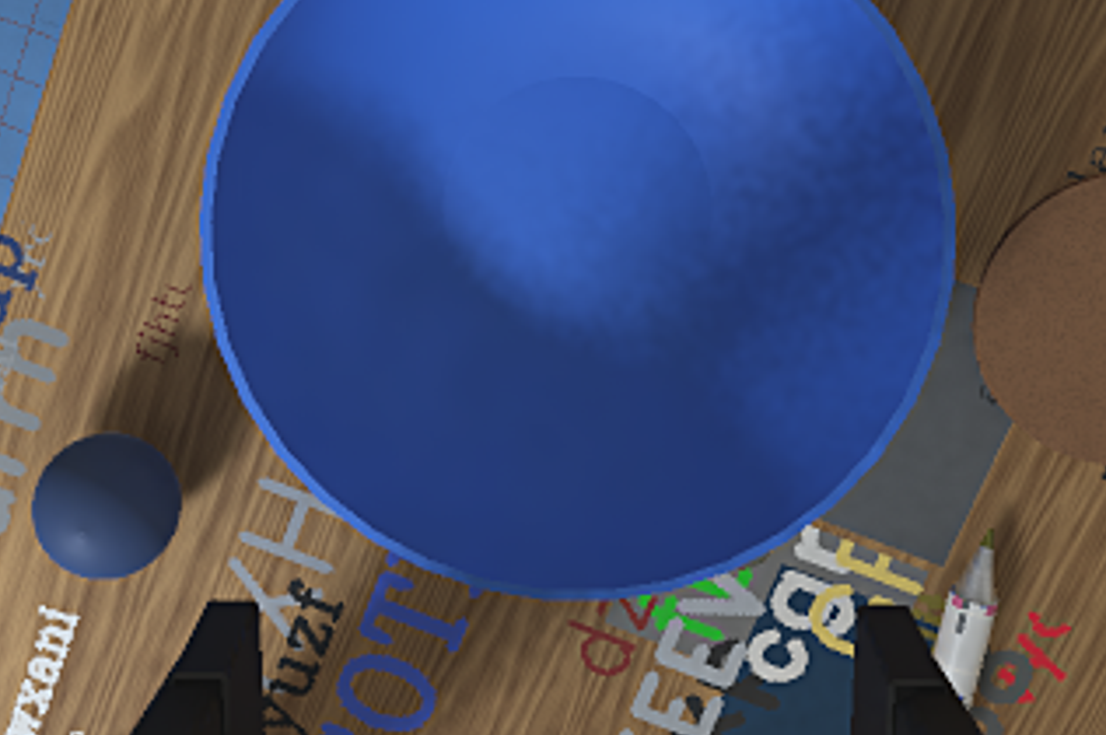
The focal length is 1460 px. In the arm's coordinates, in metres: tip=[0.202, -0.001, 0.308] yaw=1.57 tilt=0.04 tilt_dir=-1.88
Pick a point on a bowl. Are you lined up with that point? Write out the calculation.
Bowl: at (579, 232)
Spot straight below the gripper: (589, 211)
Offset right in the image ≈ -0.003 m
Offset up in the image ≈ -0.007 m
Image right, in the arm's axes = (cos(yaw), sin(yaw)) = (cos(1.57), sin(1.57)) = (0.001, 1.000)
Image up, in the arm's axes = (-sin(yaw), cos(yaw)) = (-1.000, 0.001)
Move = offset right · image right + offset up · image up = -0.003 · (0.001, 1.000) + (-0.007) · (-1.000, 0.001) = (0.007, -0.003) m
Target = tip + move = (0.202, -0.001) + (0.007, -0.003) = (0.209, -0.004) m
Length of the move = √(0.007² + (-0.003)²) = 0.008 m
Lined up (within 0.02 m)? 0.008 < 0.02, so yes
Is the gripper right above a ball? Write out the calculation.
Ball: at (106, 505)
Spot straight below the gripper: (589, 211)
Offset right in the image ≈ -0.136 m
Offset up in the image ≈ -0.079 m
Image right, in the arm's axes = (cos(yaw), sin(yaw)) = (cos(1.57), sin(1.57)) = (0.001, 1.000)
Image up, in the arm's axes = (-sin(yaw), cos(yaw)) = (-1.000, 0.001)
Move = offset right · image right + offset up · image up = -0.136 · (0.001, 1.000) + (-0.079) · (-1.000, 0.001) = (0.079, -0.136) m
Target = tip + move = (0.202, -0.001) + (0.079, -0.136) = (0.281, -0.137) m
Length of the move = √(0.079² + (-0.136)²) = 0.157 m
Lined up (within 0.02 m)? 0.157 ≥ 0.02, so no
